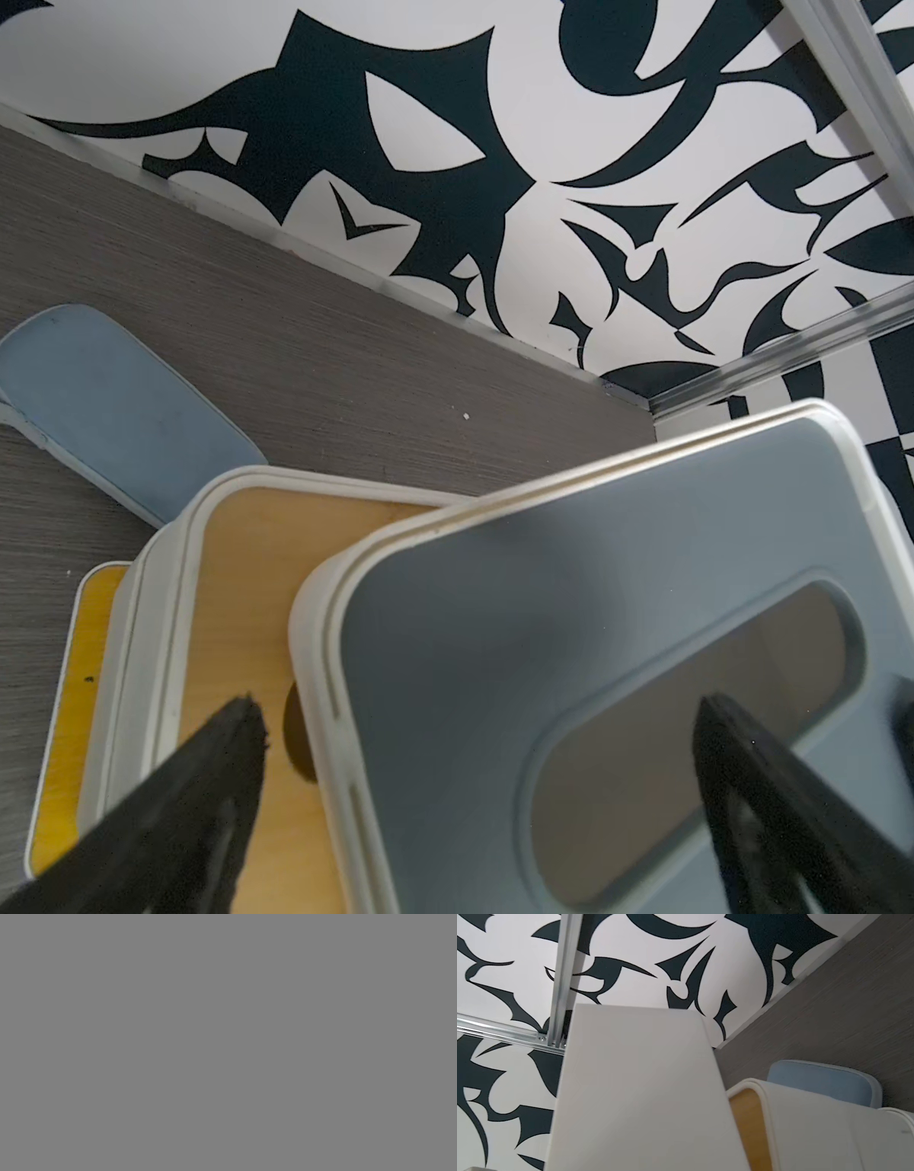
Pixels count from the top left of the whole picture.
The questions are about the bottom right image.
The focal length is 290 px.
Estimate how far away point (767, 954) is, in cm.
50.8
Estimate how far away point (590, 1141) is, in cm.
8.2
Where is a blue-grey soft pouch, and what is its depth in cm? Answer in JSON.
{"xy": [821, 1080], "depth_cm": 39.5}
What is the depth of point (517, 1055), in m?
0.731
